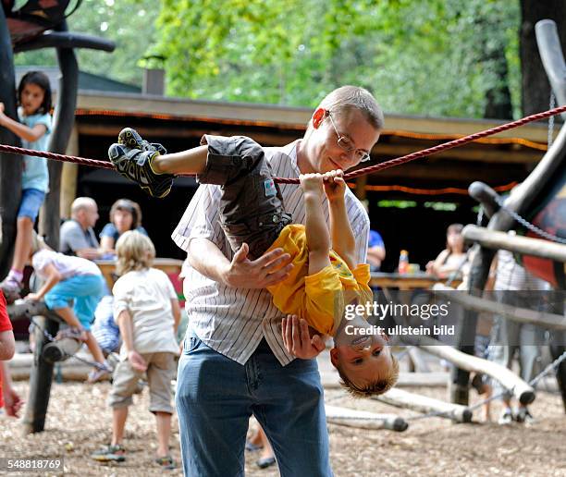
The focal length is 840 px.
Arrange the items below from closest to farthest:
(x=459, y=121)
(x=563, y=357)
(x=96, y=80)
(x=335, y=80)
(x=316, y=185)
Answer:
1. (x=316, y=185)
2. (x=563, y=357)
3. (x=459, y=121)
4. (x=96, y=80)
5. (x=335, y=80)

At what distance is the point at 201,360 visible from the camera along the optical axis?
7.43 feet

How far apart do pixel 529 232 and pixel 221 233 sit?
16.1ft

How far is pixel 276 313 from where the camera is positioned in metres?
2.27

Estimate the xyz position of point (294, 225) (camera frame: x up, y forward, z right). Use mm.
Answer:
(35, 2225, 31)

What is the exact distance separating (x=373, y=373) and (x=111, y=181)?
38.4 feet

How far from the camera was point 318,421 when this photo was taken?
2297 mm

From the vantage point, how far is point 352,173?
2.54 meters

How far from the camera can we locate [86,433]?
603cm

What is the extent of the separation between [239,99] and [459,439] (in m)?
24.3

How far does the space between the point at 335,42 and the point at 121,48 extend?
21.9 meters

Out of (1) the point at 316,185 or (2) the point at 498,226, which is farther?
(2) the point at 498,226

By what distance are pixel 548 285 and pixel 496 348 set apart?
2.40ft

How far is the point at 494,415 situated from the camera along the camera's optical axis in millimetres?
7223

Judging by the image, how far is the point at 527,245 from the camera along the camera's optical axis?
19.2 feet

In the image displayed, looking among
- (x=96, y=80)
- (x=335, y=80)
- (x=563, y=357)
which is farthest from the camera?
(x=335, y=80)

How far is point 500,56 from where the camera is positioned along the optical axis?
2131 centimetres

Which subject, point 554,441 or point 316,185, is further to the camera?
point 554,441

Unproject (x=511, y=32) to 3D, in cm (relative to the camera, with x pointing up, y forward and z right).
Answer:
(517, 2114, 575)

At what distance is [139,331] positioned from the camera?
531 centimetres

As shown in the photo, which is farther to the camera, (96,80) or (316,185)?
(96,80)

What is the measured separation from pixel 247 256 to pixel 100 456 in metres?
3.46

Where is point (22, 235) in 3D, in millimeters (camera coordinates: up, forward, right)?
(20, 5277, -1632)
